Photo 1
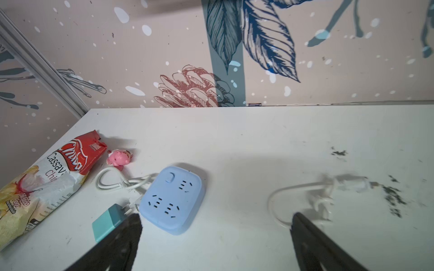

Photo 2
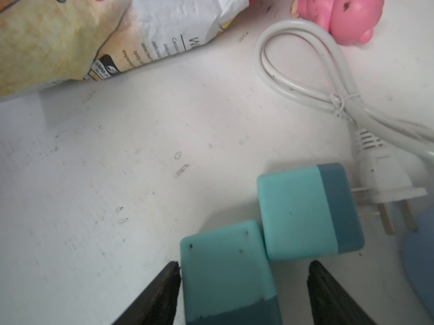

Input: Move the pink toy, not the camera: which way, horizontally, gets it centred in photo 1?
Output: Right.
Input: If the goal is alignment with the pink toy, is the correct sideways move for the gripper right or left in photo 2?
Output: Right.
